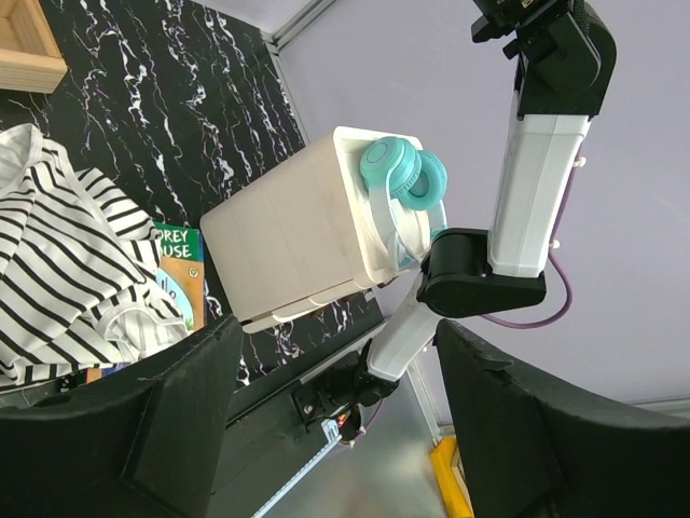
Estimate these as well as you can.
**Question:** The point at (x=85, y=218) farther than the point at (x=11, y=308) by in cm? Answer in JSON.
**Answer:** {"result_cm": 7.6}

**Question:** The point at (x=335, y=315) farther than the point at (x=579, y=141) by in cm? Answer in JSON.
**Answer:** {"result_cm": 50.5}

**Question:** The point at (x=402, y=485) farther than the point at (x=159, y=283) by in cm? Answer in JSON.
**Answer:** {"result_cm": 32.0}

**Question:** If I'm looking through this camera, how far away is the point at (x=66, y=209) in cm? Answer in JSON.
**Answer:** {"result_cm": 45.9}

**Question:** Between the point at (x=335, y=315) and the point at (x=579, y=141), how far is it in cm? Answer in JSON.
**Answer:** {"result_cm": 58.2}

